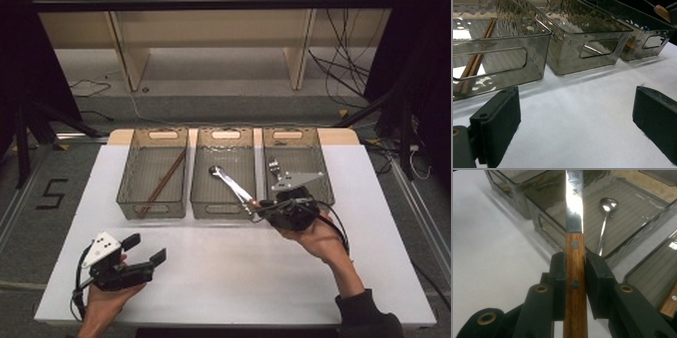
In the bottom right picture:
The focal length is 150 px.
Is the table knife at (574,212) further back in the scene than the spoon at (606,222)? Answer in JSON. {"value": false}
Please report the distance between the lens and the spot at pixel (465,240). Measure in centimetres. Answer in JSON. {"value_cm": 27}
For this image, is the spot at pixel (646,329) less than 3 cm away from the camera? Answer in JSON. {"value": false}
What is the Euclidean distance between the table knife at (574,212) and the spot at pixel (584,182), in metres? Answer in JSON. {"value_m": 0.24}
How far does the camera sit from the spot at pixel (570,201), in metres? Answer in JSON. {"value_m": 0.10}
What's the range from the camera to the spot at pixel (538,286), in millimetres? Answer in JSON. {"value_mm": 68}
